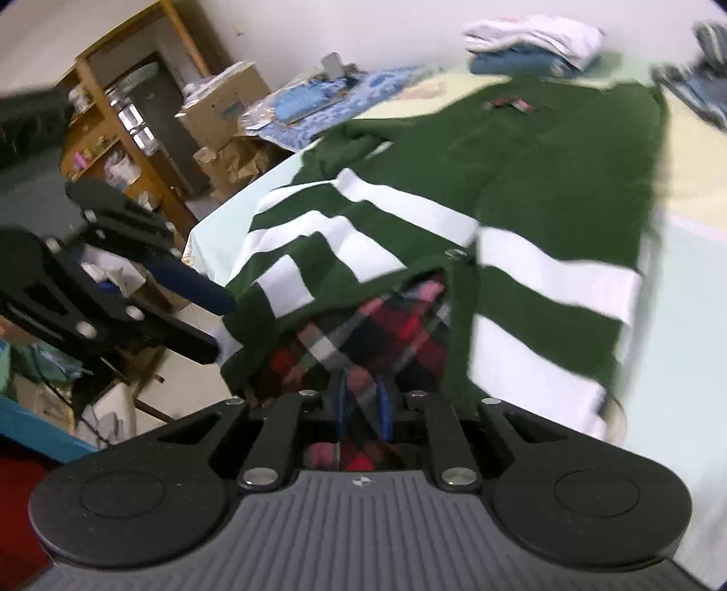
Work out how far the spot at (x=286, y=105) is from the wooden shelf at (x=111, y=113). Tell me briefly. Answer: That's roughly 185.9 cm.
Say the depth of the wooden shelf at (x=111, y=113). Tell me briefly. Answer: It's 161.1 cm away.
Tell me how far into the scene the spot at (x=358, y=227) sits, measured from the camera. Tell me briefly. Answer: Roughly 27.0 cm.
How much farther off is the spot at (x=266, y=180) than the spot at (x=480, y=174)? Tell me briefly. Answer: Just about 22.1 cm.
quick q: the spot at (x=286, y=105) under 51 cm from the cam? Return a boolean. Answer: False
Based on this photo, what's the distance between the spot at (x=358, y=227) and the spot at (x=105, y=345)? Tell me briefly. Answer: approx 20.4 cm
